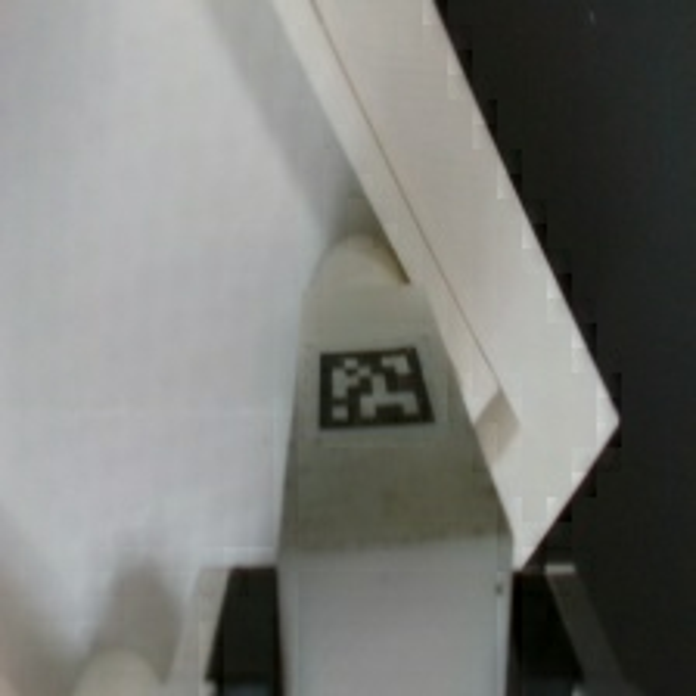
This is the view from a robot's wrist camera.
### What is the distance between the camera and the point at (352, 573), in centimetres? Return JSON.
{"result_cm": 6.3}

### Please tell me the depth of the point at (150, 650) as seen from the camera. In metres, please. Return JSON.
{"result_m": 0.174}

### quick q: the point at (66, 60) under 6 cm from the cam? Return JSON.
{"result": false}

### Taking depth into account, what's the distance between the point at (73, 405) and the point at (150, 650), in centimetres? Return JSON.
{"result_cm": 5.6}

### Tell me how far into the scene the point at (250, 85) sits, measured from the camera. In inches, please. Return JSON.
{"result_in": 5.6}

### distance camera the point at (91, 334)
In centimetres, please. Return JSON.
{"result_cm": 15.3}

